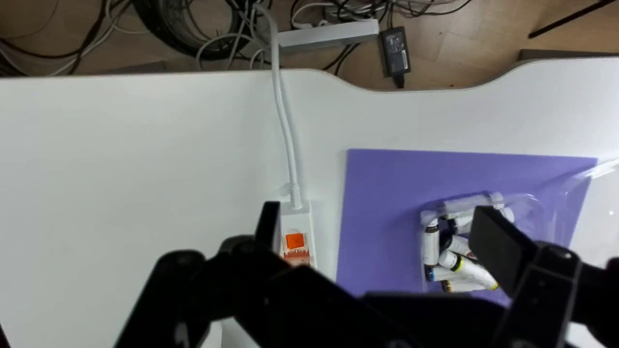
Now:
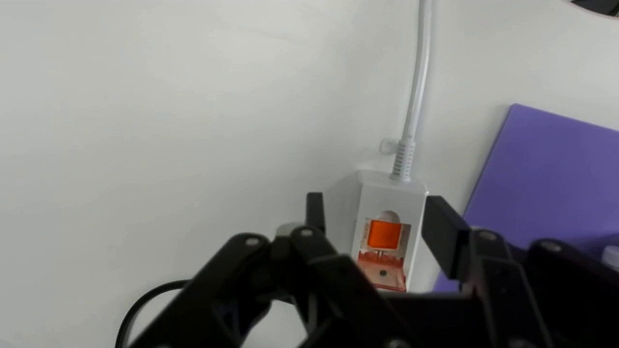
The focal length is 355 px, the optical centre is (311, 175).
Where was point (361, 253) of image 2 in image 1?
[285, 253]
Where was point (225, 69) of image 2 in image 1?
[177, 167]
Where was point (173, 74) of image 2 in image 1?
[146, 177]
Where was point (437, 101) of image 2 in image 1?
[307, 156]
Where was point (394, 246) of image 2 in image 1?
[303, 245]
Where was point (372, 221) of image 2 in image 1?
[286, 235]
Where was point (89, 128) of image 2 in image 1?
[101, 220]
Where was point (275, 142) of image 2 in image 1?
[220, 200]
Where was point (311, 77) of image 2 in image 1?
[230, 160]
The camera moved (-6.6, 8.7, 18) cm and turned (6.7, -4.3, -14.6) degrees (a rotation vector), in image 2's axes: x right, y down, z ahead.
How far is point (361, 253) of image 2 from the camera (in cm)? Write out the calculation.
In image 1: (285, 253)
Lens distortion: small
Corrected for the turn = (285, 253) rotated by (-6.7, 4.3, 14.6) degrees = (286, 291)
Disparity in x = 286 - 361 = -75 px
Pixels from centre = 286 - 311 = -25 px
Depth = (focal length * move right - pixels from centre * move ahead) / disparity = (355 * (-6.6) - (-25) * 18) / (-75) = (-2343 - (-450)) / (-75) = -1893 / (-75) = 25.2 cm
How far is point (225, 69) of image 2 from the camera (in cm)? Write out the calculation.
In image 1: (177, 167)
Lens distortion: small
Corrected for the turn = (177, 167) rotated by (-6.7, 4.3, 14.6) degrees = (207, 178)
Disparity in y = 178 - 69 = 109 px
Pixels from centre = 178 - 175 = 3 px
Depth = (focal length * move down - pixels from centre * move ahead) / disparity = (355 * 8.7 - 3 * 18) / 109 = (3088.5 - 54) / 109 = 3034.5 / 109 = 27.8 cm
